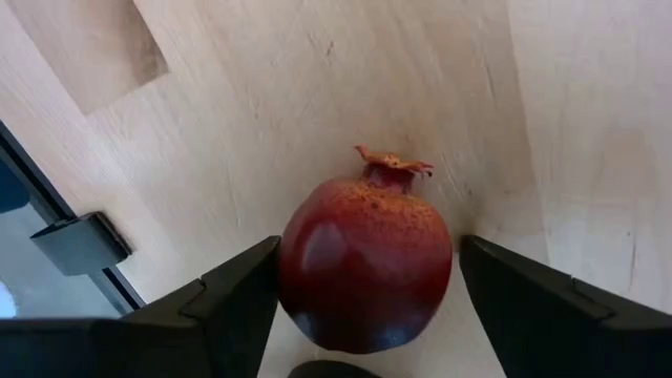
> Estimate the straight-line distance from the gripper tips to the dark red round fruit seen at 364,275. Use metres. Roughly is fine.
0.03 metres
